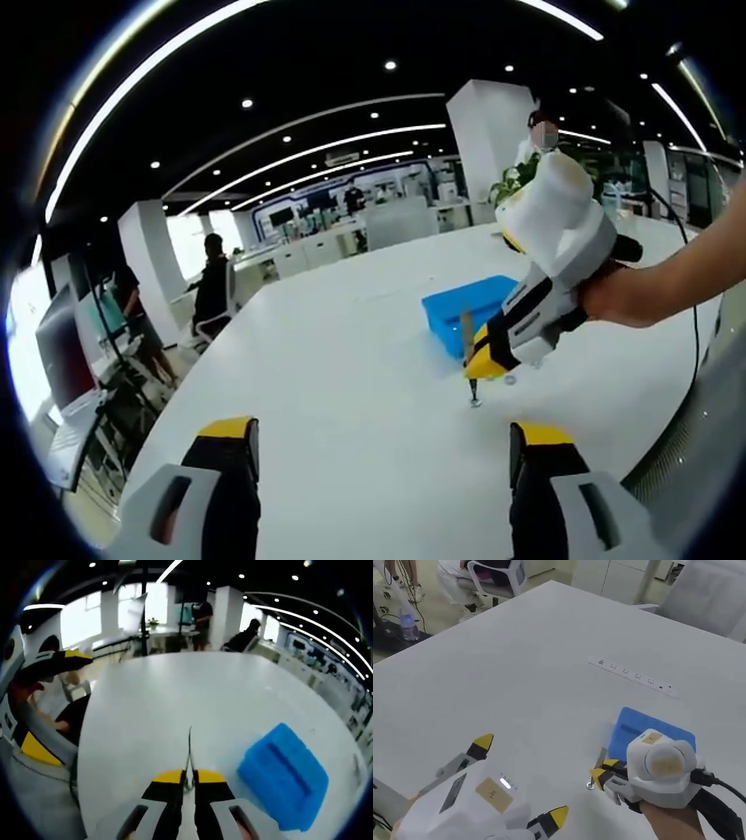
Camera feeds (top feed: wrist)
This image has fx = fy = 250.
Question: Estimate the real-world distance between the surface at (482, 489) and the surface at (495, 278). Report lengths in centimeters. A rough figure will do.
Answer: 36 centimeters.

Question: i need the depth for the surface at (482, 489)
Report lengths in centimeters. A rough figure will do.
Answer: 16 centimeters.

Question: Compute the norm of the vector from the surface at (289, 211) to the surface at (306, 207). Report lengths in centimeters. A rough figure will do.
Answer: 42 centimeters.

Question: how far away is the surface at (589, 334) from the camera in this shot
Report lengths in centimeters. A rough figure will do.
Answer: 28 centimeters.

Question: What's the range from the camera to the surface at (306, 207) (centimeters)? A rough figure will do.
Answer: 486 centimeters.

Question: Need depth of the surface at (289, 211) from the camera. Report lengths in centimeters. A rough figure will do.
Answer: 461 centimeters.

